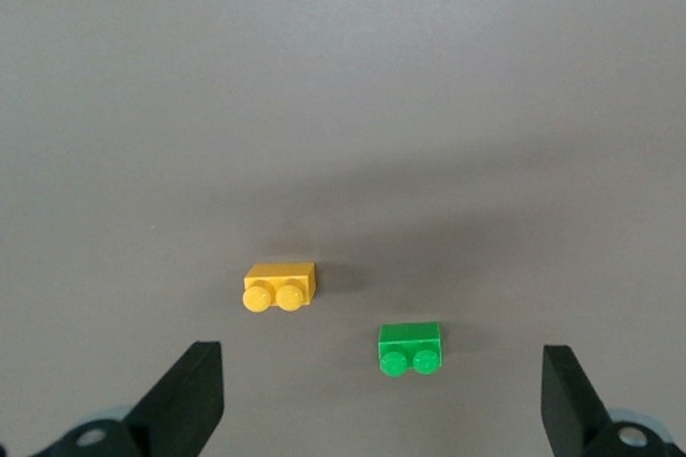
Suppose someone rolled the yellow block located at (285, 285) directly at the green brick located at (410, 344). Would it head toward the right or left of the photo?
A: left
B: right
B: right
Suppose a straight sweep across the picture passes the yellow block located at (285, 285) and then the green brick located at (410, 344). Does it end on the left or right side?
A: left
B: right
B: right
